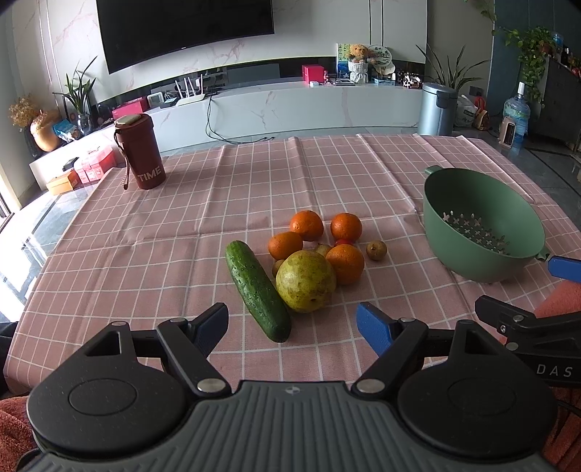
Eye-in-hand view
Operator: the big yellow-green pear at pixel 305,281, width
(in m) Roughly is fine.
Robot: Around 0.06 metres, I'd say.
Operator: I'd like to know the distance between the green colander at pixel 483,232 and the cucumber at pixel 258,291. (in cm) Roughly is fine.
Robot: Somewhere around 37 centimetres.
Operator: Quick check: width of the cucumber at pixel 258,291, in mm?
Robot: I'd put it at 38 millimetres.
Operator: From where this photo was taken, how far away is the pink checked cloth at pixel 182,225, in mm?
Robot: The camera is 428 millimetres from the pink checked cloth at pixel 182,225.
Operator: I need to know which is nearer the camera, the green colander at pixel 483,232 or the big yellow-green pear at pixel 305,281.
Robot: That's the big yellow-green pear.
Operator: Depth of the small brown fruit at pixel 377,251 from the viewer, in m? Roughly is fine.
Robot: Depth: 0.34 metres.
